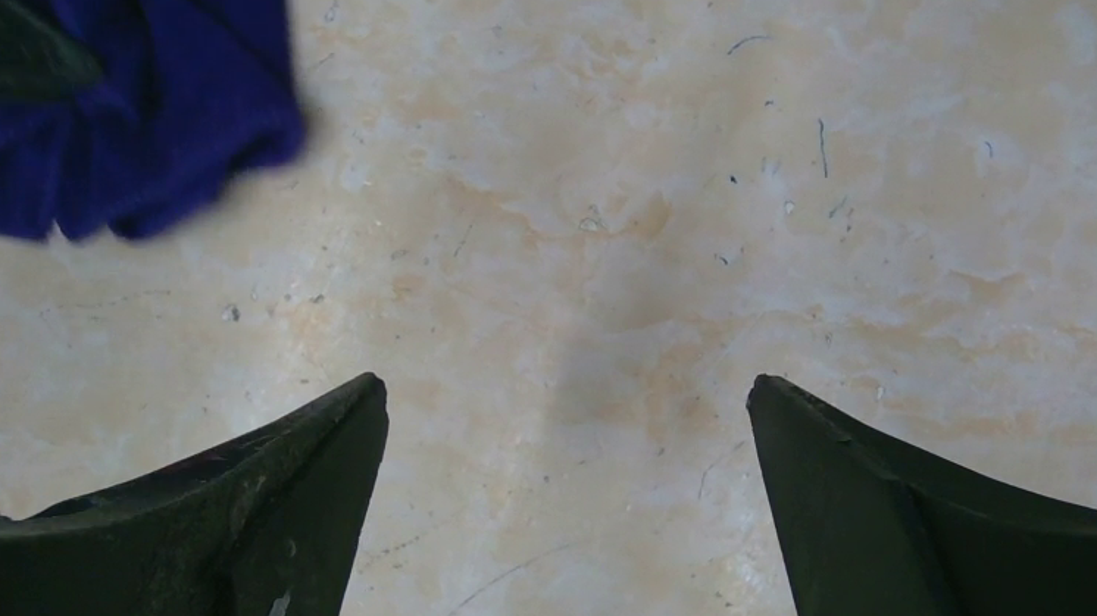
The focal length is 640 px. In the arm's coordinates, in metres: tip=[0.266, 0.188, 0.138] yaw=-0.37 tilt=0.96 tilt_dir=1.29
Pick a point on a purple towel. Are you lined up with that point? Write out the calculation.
Purple towel: pixel (115, 159)
Going straight down, the gripper lands at: (610, 371)
Gap right in the picture ≈ -0.229 m
Gap up in the picture ≈ 0.095 m
Picture right, in the arm's axes = (cos(yaw), sin(yaw)) = (cos(-0.37), sin(-0.37)) = (0.932, -0.362)
Picture up, in the arm's axes = (-sin(yaw), cos(yaw)) = (0.362, 0.932)
Move = gap right * picture right + gap up * picture up = -0.229 * (0.932, -0.362) + 0.095 * (0.362, 0.932) = (-0.179, 0.171) m
Target = tip + move = (0.266, 0.188) + (-0.179, 0.171) = (0.087, 0.359) m
Distance to move = sqrt((-0.179)^2 + 0.171^2) = 0.248 m
Lined up (within 0.02 m)? 0.248 >= 0.02, so no
